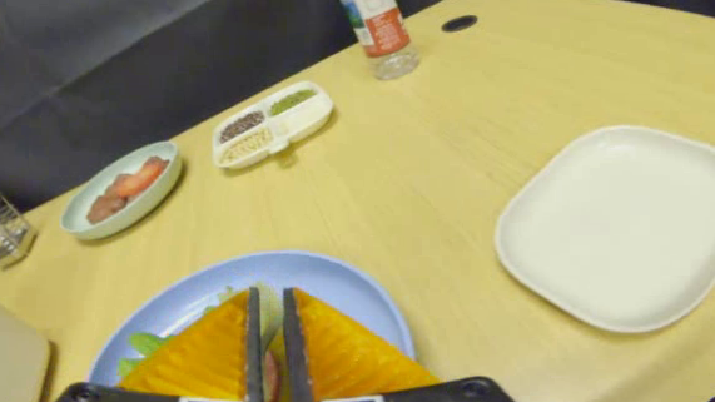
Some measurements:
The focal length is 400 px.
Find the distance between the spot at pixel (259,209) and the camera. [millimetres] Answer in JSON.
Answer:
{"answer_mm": 363}
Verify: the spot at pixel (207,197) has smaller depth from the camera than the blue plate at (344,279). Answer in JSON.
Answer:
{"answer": false}
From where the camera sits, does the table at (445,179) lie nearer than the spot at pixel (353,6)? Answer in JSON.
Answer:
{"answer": true}
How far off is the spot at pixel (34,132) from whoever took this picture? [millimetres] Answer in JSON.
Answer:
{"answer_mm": 635}
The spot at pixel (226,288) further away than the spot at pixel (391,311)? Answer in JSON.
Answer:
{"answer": true}
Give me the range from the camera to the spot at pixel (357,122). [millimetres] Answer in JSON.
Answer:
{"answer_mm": 434}
